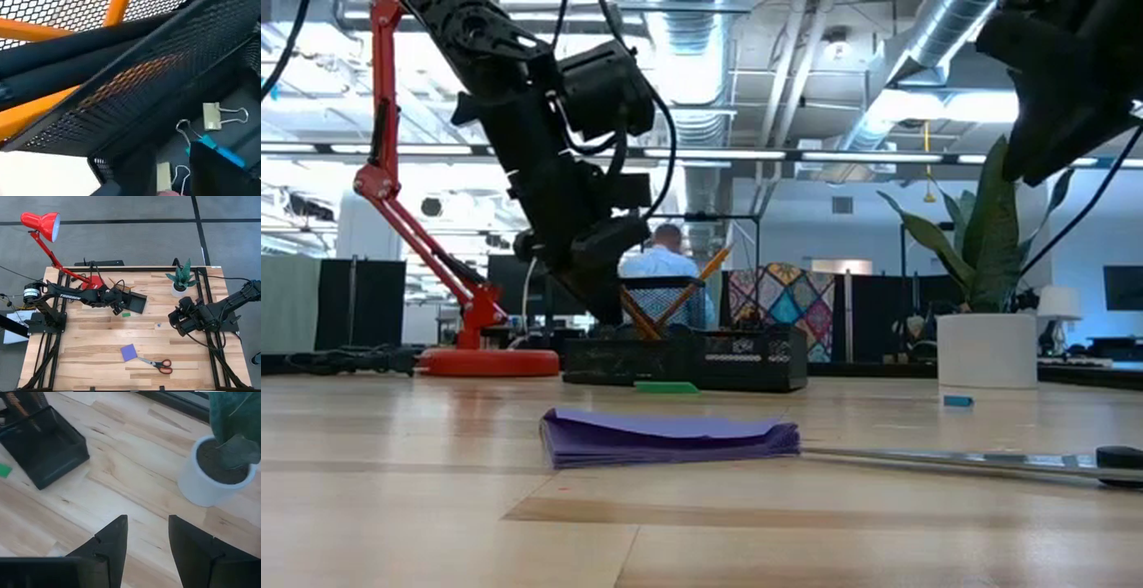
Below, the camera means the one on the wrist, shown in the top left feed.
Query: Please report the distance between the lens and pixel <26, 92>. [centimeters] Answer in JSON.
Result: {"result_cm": 7.5}
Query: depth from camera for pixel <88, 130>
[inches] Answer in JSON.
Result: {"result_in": 4.0}
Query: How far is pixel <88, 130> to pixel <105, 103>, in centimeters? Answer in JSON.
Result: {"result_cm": 1.6}
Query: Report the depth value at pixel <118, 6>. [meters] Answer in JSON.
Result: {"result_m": 0.108}
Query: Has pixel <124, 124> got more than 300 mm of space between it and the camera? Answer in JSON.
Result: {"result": false}
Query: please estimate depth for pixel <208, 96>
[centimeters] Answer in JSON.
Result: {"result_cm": 16.1}
